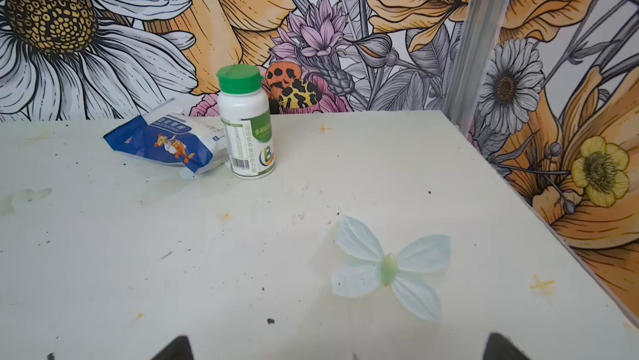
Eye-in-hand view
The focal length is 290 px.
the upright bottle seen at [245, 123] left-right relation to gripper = left
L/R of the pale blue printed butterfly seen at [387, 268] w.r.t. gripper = right
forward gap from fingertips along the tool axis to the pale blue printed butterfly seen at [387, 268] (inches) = 4.9
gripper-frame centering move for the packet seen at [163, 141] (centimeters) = left by 19.5, then down by 2.2
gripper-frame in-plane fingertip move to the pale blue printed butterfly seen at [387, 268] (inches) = right by 1.6, then down by 3.3
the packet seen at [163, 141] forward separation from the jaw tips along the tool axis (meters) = 0.241
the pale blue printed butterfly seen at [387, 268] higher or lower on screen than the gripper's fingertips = higher
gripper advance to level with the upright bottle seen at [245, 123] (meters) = 0.219
